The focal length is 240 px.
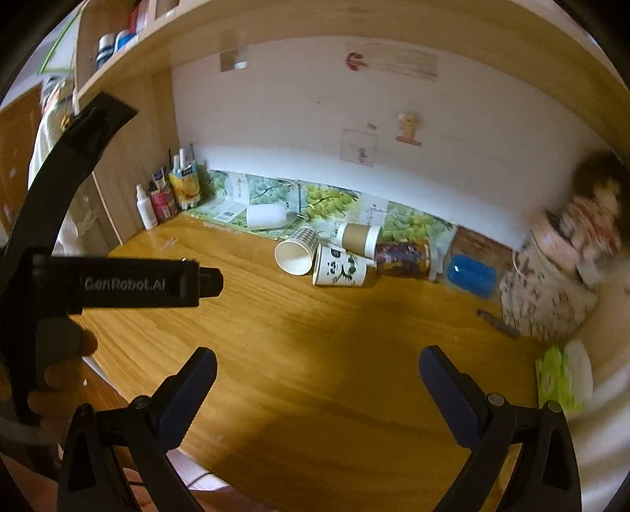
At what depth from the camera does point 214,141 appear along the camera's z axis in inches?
21.41

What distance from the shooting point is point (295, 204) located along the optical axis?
59.2 cm

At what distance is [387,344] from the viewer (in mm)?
371

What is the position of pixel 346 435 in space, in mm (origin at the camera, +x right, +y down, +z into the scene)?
(37, 208, 270)

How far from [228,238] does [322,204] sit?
240mm

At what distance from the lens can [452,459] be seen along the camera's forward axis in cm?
23.2

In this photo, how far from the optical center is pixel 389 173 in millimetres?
446

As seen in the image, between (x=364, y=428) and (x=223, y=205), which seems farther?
(x=223, y=205)

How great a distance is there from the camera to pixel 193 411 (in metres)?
0.079

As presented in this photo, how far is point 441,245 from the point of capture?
492mm

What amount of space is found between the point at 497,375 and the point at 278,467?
1.256 feet

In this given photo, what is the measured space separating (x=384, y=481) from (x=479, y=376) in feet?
0.760

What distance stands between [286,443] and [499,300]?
507 mm

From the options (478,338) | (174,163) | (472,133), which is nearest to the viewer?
(472,133)

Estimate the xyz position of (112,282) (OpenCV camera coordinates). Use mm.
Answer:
(-77, 2, 66)

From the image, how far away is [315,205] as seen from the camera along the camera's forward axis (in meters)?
0.573

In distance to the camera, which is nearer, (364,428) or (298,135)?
(364,428)

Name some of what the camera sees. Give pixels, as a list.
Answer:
- doll (594, 204)
